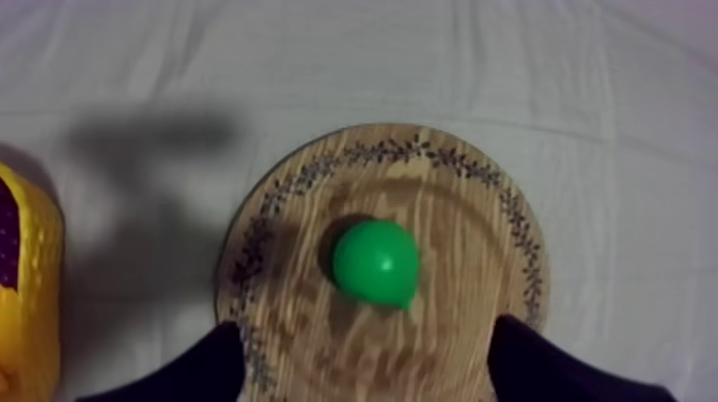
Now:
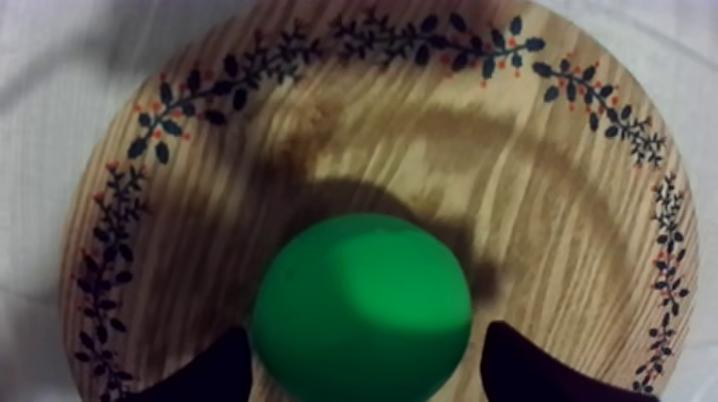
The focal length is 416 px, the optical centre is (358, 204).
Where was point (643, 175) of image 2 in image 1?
[491, 191]
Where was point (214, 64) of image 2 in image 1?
[297, 170]
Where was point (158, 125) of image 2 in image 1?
[274, 198]
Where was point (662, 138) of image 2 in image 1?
[498, 172]
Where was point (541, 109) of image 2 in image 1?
[432, 171]
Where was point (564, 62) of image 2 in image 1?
[440, 149]
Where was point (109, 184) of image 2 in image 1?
[251, 226]
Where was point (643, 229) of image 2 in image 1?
[498, 217]
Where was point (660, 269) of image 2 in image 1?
[516, 236]
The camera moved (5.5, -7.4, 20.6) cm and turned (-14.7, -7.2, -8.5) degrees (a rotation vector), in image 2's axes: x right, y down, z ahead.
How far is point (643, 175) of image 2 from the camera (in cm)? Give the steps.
Match in image 1: (491, 191)
Lens distortion: too large to triangulate
Estimated depth ≈ 16.0 cm
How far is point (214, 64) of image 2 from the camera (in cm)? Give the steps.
Match in image 1: (297, 170)
Lens distortion: too large to triangulate
Estimated depth ≈ 13.9 cm
